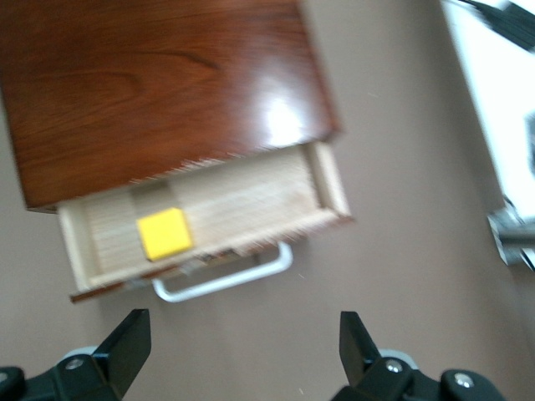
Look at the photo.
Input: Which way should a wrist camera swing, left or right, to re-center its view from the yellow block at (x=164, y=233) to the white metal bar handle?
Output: right
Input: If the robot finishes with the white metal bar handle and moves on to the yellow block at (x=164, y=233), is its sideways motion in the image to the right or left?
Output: left
